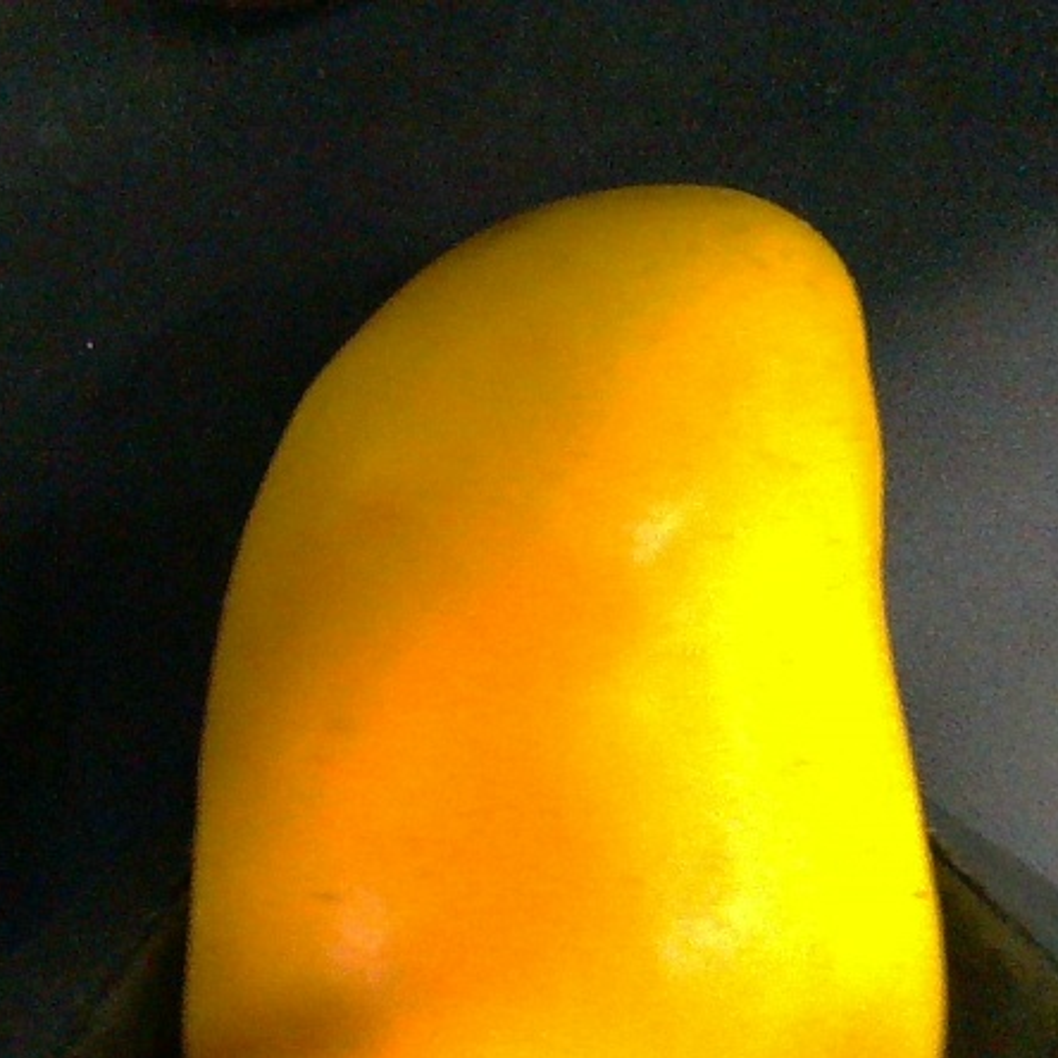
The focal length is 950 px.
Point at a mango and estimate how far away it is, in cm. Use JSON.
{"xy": [577, 718], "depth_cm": 6.3}
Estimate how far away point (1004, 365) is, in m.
0.110
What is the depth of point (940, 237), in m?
0.112
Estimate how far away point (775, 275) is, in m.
0.070
